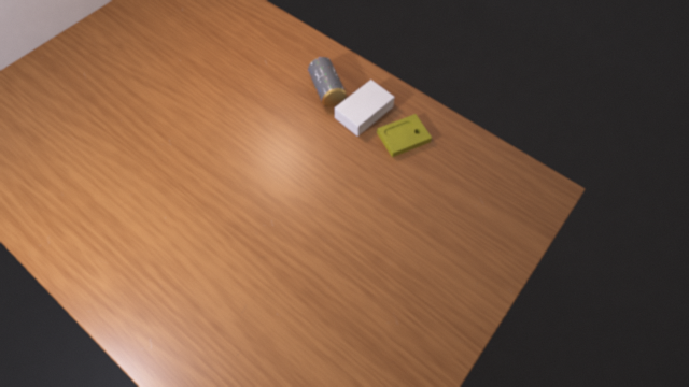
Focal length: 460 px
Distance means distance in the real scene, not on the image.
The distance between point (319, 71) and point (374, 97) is 15.5 cm.
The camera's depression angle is 61°.
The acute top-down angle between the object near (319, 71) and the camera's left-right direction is 70°.
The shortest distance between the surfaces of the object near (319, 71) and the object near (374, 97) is 1.2 cm.
